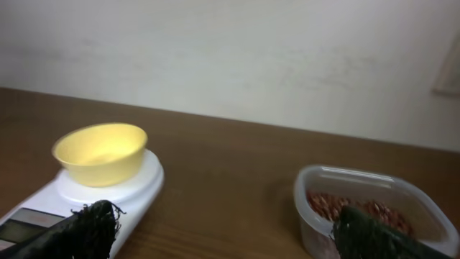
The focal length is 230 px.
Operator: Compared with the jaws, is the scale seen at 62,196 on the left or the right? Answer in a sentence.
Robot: In this image, the scale seen at 62,196 sits on the gripper's left.
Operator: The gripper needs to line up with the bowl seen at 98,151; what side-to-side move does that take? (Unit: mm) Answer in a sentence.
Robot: The sideways correction needed to align the end effector with the bowl seen at 98,151 is 214 mm left.
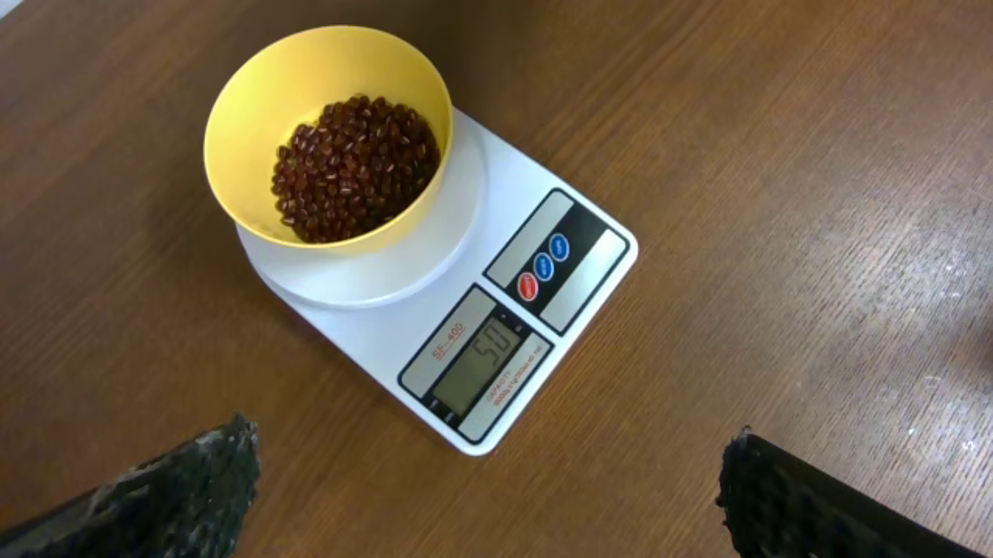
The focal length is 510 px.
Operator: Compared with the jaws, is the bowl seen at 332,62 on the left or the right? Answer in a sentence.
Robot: In this image, the bowl seen at 332,62 sits on the gripper's left.
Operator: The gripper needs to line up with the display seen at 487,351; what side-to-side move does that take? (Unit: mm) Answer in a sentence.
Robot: The sideways correction needed to align the end effector with the display seen at 487,351 is 5 mm left.
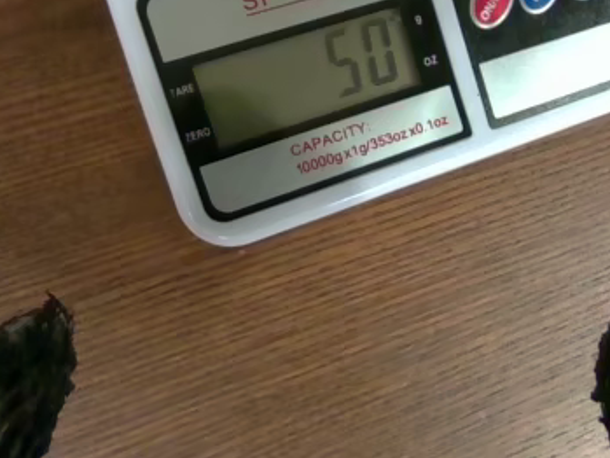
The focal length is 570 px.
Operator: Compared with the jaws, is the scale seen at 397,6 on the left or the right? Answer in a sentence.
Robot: In this image, the scale seen at 397,6 sits on the gripper's right.
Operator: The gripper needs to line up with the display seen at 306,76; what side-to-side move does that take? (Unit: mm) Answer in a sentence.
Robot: The sideways correction needed to align the end effector with the display seen at 306,76 is 9 mm left.
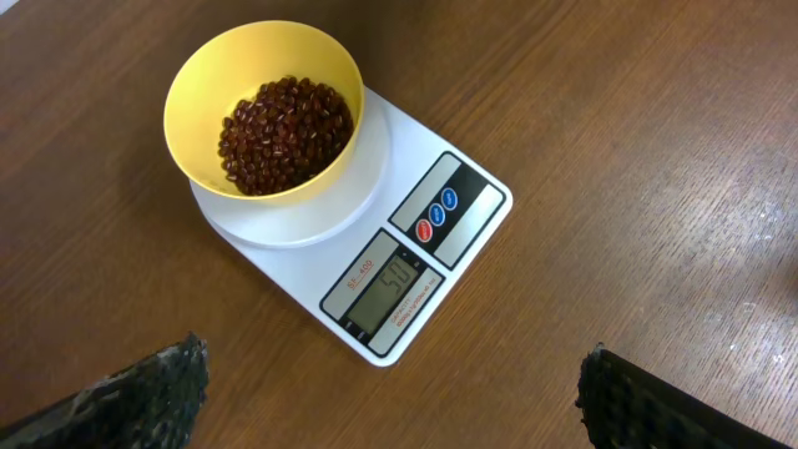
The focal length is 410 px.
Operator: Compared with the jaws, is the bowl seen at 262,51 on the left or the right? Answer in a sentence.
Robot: In this image, the bowl seen at 262,51 sits on the gripper's left.
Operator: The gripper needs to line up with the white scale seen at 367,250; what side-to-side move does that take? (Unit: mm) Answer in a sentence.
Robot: The sideways correction needed to align the end effector with the white scale seen at 367,250 is 22 mm left.
